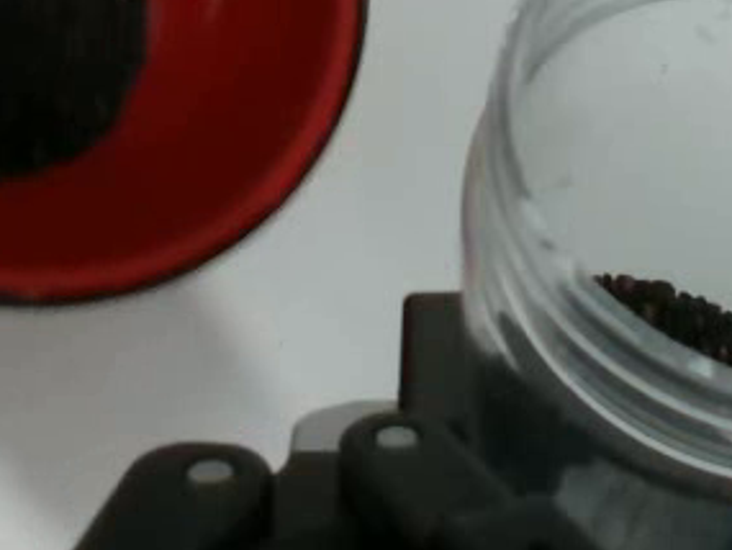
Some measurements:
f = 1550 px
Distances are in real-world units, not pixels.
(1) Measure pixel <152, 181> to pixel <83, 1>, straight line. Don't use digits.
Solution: Five centimetres.
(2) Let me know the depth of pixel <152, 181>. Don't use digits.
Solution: Thirty-six centimetres.
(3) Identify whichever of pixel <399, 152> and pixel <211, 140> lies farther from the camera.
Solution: Pixel <399, 152>.
